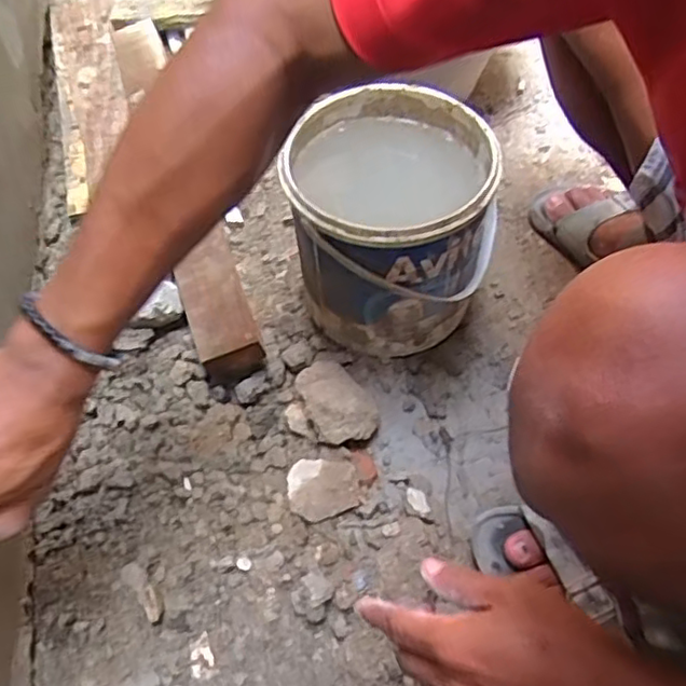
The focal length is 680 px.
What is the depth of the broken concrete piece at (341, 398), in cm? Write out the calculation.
Edge pixels: (317, 361), (357, 442)
Actual size ≈ 8.6 cm
Size in pixels = √((357 - 317)² + (442 - 361)²) = 90 px
Depth = focal length · actual size / size in pixels = 680 · 8.6 / 90 = 65.0 cm
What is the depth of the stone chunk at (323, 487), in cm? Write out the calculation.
Edge pixels: (287, 491), (360, 491)
Actual size ≈ 6.6 cm
Size in pixels = 360 - 287 = 73 px
Depth = focal length · actual size / size in pixels = 680 · 6.6 / 73 = 61.5 cm
